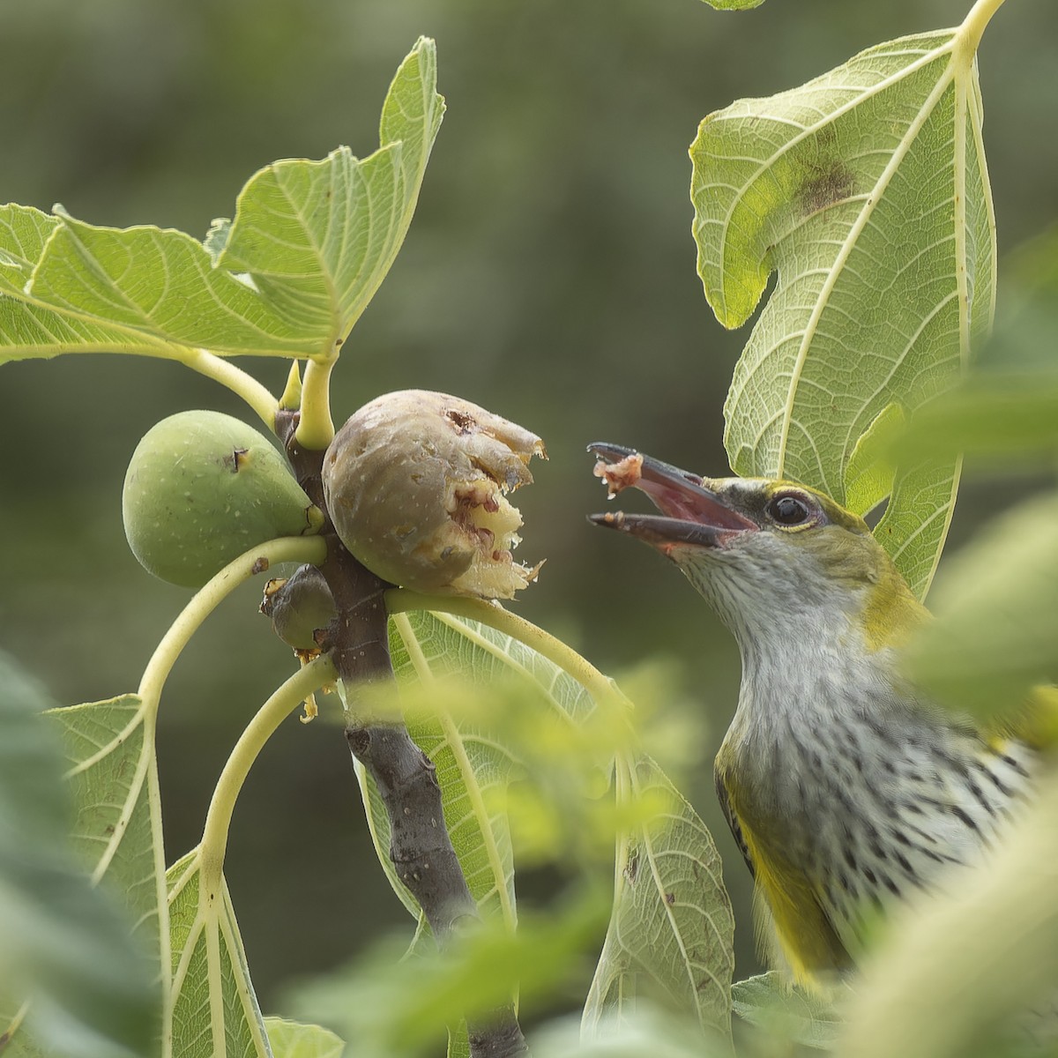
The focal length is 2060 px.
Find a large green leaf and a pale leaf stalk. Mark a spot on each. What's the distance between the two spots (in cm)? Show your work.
Large green leaf: at (852, 265), depth ≈ 32.6 cm
Pale leaf stalk: at (528, 637), depth ≈ 28.7 cm
Gap in the image plane ≈ 7.6 cm
Depth gap = 32.6 - 28.7 = 3.9 cm
Straight-line distance = √(gap in the image plane² + depth gap²) = √(7.6² + 3.9²) = 8.5 cm
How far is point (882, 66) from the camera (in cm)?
32.0
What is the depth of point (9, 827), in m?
0.18
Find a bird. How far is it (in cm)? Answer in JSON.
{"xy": [825, 714], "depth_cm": 37.3}
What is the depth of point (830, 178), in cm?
32.7
